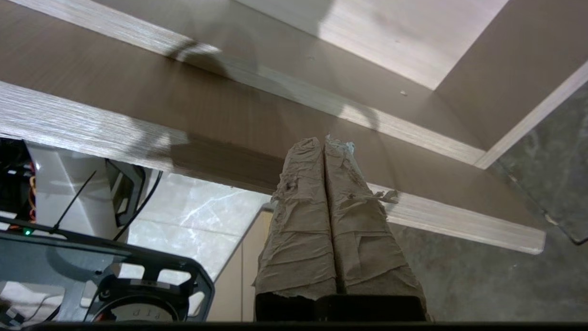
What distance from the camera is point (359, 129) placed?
0.787 feet

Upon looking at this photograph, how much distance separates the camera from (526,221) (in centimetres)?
25.2

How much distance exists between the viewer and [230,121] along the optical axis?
0.591 feet

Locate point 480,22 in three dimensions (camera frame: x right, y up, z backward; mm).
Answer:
(198, 151, -322)

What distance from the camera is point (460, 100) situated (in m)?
0.335

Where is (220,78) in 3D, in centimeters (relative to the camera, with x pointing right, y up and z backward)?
(-5.2, 6.2, -21.9)

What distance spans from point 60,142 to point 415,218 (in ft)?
0.698

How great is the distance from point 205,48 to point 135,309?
239 millimetres

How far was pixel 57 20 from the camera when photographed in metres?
0.181

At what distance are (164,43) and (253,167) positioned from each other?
0.110 m

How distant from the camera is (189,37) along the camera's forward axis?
0.678ft

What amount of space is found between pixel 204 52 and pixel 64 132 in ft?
0.338

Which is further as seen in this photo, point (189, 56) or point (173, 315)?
point (173, 315)

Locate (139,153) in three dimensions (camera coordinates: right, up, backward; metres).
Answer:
(-0.078, 0.006, -0.154)

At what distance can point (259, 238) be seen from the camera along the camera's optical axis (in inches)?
34.88

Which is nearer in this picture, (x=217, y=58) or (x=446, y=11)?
(x=217, y=58)

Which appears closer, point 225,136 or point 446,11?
point 225,136

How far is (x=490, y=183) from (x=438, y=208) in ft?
0.340

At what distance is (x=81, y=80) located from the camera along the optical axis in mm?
152

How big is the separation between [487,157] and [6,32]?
362 millimetres

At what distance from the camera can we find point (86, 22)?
18.8 cm
